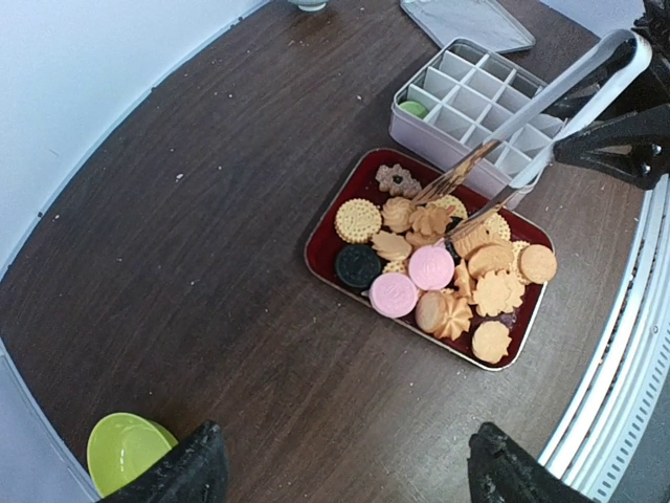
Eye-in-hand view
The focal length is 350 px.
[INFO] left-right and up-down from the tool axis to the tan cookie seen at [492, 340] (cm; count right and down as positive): (14.1, 11.2)
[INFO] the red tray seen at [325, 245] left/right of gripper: left
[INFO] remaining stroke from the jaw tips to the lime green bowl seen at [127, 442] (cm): 12.1
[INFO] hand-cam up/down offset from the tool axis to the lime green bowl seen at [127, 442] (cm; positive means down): 20.4
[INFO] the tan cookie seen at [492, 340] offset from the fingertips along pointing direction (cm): 19.6
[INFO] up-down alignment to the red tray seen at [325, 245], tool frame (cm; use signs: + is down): 4.6
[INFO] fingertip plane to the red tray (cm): 27.2
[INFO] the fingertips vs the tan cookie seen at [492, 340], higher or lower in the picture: lower
